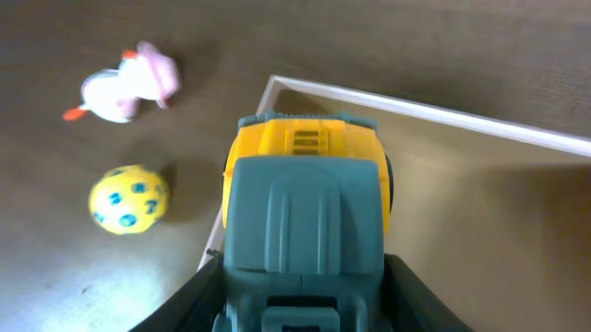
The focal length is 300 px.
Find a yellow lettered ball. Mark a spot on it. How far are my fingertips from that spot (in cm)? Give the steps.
Where the fingertips would meet: pixel (292, 274), depth: about 9.5 cm
Yellow lettered ball: pixel (127, 203), depth: about 26.4 cm
Forward = object depth - fingertip depth = 26.4 - 9.5 = 16.9 cm
Right of the fingertips: about -14.6 cm
Down from the fingertips: about -0.1 cm
Straight-line distance = sqrt(forward^2 + right^2 + down^2) = sqrt(16.9^2 + (-14.6)^2 + (-0.1)^2) = 22.3 cm
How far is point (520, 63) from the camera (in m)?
0.238
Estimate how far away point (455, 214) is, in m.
0.228
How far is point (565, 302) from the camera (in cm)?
19.8
